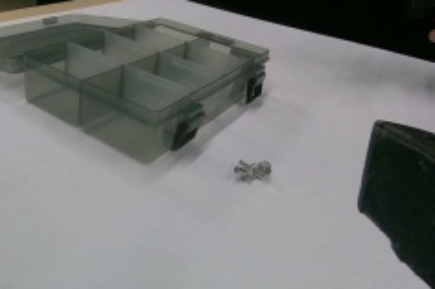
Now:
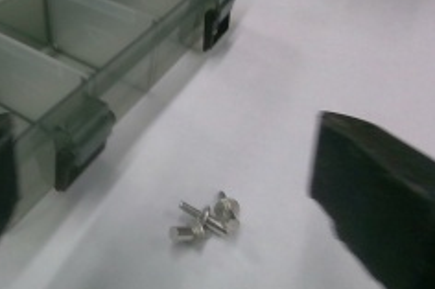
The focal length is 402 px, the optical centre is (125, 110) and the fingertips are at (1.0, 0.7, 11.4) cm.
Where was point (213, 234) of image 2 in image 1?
[257, 178]
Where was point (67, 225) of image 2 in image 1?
[177, 167]
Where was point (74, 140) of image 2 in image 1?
[189, 117]
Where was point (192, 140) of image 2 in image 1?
[242, 142]
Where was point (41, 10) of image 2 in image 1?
[154, 69]
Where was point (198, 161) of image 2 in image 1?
[246, 150]
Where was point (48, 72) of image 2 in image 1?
[170, 90]
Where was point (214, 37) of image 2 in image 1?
[252, 97]
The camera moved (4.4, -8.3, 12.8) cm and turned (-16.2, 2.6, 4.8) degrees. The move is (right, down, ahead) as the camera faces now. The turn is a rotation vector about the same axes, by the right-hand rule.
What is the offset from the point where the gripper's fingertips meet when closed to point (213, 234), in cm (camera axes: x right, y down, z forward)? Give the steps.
In image 1: (257, 178)
Lens distortion: small
Without the rotation = (257, 178) rotated by (16.2, -2.6, -4.8) degrees = (237, 53)
Shift in y = 53 - 234 = -181 px
Pixels from centre = 53 - 110 = -57 px
Depth = (focal length * move down - pixels from centre * move ahead) / shift = (402 * (-8.3) - (-57) * 12.8) / (-181) = (-3336.6 - (-729.6)) / (-181) = -2607 / (-181) = 14.4 cm
Right of the camera = (x - centre x) * depth / focal length = (213 - 125) * 14.4 / 402 = 3.2 cm
Down from the camera = (y - centre y) * depth / focal length = (234 - 110) * 14.4 / 402 = 4.4 cm
From the fingertips = (right, down, depth) - fingertips = (3.2, 4.4, 14.4) - (1.0, 0.7, 11.4) = (2.2, 3.7, 3.0) cm
Between the fingers? no
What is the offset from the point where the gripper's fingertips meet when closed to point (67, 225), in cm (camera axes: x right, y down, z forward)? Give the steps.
In image 1: (177, 167)
Lens distortion: small
Without the rotation = (177, 167) rotated by (16.2, -2.6, -4.8) degrees = (158, 49)
Shift in y = 49 - 225 = -176 px
Pixels from centre = 49 - 110 = -61 px
Depth = (focal length * move down - pixels from centre * move ahead) / shift = (402 * (-8.3) - (-61) * 12.8) / (-176) = (-3336.6 - (-780.8)) / (-176) = -2555.8 / (-176) = 14.5 cm
Right of the camera = (x - centre x) * depth / focal length = (67 - 125) * 14.5 / 402 = -2.1 cm
Down from the camera = (y - centre y) * depth / focal length = (225 - 110) * 14.5 / 402 = 4.1 cm
From the fingertips = (right, down, depth) - fingertips = (-2.1, 4.1, 14.5) - (1.0, 0.7, 11.4) = (-3.1, 3.4, 3.1) cm
Between the fingers? no
